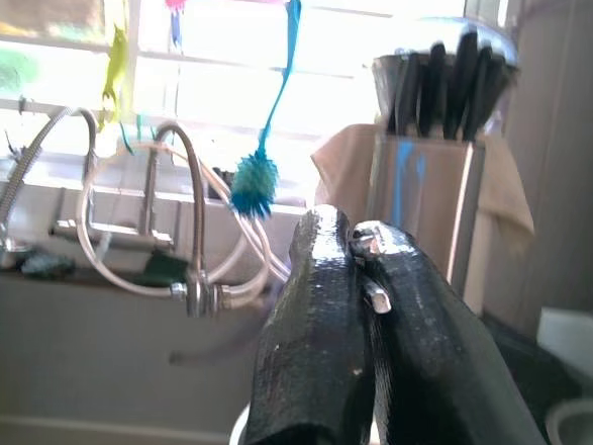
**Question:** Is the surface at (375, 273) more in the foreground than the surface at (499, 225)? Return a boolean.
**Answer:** true

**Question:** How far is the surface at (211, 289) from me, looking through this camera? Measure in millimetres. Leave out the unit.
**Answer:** 481

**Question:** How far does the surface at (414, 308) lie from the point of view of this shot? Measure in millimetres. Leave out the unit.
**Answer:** 63

